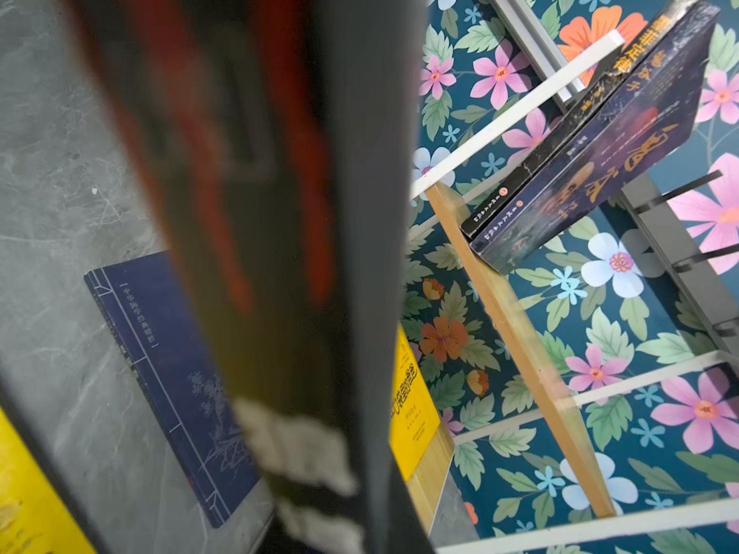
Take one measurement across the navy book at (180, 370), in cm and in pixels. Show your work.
Real size ~ 18.3 cm
Opposite edges: (124, 262), (245, 496)
Size in the image = sqrt((245 - 124)**2 + (496 - 262)**2) = 263 px
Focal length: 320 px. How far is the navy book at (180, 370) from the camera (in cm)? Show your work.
Depth = focal length * real size / size in the image = 320 * 18.3 / 263 = 22.3 cm
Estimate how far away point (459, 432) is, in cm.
54.2
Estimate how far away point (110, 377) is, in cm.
20.9
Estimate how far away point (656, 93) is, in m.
0.247
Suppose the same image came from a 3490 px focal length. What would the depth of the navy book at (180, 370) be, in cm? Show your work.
Depth = focal length * real size / size in the image = 3490 * 18.3 / 263 = 242.8 cm
